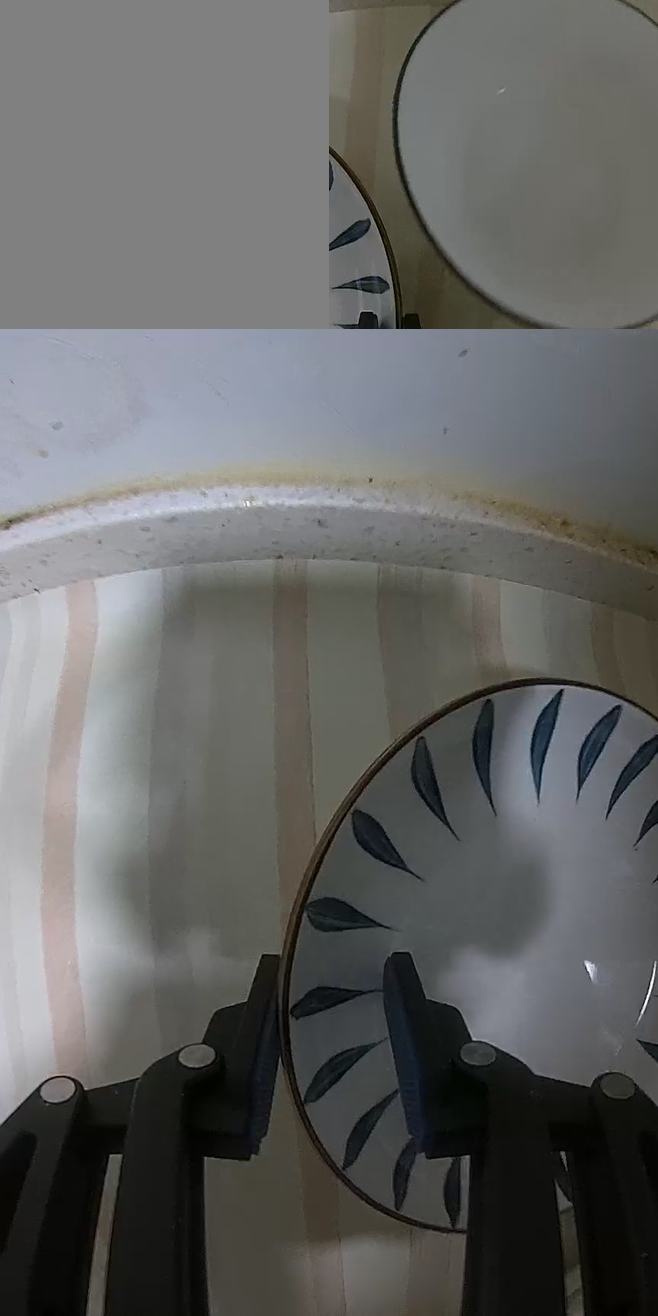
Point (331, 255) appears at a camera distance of 111 millimetres.
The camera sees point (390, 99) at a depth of 143 millimetres.
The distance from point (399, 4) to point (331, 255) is 118 millimetres.
